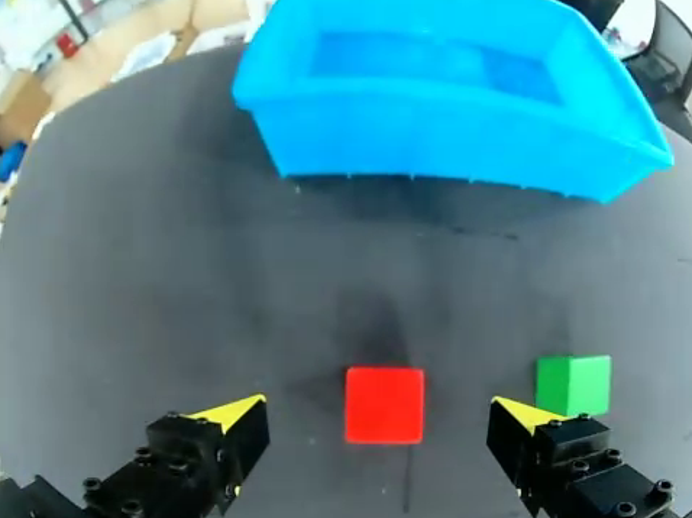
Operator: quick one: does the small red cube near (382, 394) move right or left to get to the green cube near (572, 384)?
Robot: right
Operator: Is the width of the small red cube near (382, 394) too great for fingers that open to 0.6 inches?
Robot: yes
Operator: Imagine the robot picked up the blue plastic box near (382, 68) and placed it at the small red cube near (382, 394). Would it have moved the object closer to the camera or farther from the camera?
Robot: closer
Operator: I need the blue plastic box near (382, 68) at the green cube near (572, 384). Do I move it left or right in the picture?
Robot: right
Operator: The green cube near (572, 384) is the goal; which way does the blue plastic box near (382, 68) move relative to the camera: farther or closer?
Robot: closer
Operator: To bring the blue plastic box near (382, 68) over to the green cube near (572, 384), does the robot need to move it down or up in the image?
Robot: down
